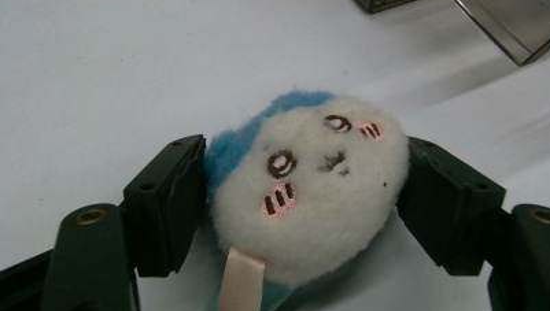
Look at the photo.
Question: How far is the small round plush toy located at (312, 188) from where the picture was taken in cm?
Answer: 8.1 cm

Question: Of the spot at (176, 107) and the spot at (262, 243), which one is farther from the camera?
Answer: the spot at (176, 107)

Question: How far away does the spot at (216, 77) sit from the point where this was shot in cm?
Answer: 13.7 cm

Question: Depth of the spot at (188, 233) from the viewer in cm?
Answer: 8.1 cm

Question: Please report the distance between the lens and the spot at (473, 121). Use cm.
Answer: 12.4 cm

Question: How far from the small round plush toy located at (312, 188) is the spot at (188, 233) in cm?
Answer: 3.6 cm

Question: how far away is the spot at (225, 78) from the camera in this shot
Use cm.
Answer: 13.6 cm

